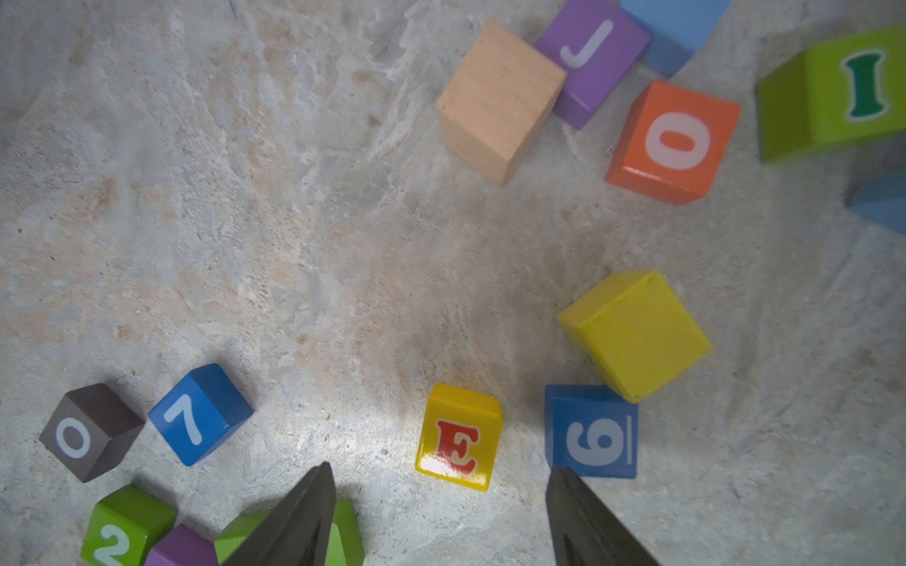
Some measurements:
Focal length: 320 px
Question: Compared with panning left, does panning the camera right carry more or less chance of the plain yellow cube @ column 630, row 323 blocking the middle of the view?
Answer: More.

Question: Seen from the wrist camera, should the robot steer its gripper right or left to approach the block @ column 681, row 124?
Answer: Right.

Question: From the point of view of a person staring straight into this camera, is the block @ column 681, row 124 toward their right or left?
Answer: Left.

